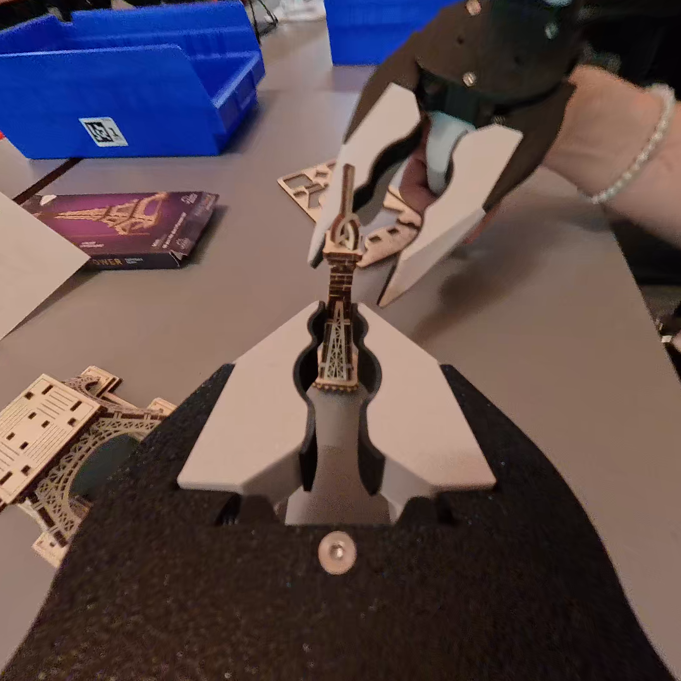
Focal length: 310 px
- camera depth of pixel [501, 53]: 14.9 cm.
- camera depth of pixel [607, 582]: 5.1 cm.
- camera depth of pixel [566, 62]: 14.3 cm.
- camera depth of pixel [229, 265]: 26.2 cm.
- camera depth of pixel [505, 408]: 17.6 cm.
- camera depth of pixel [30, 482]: 13.2 cm.
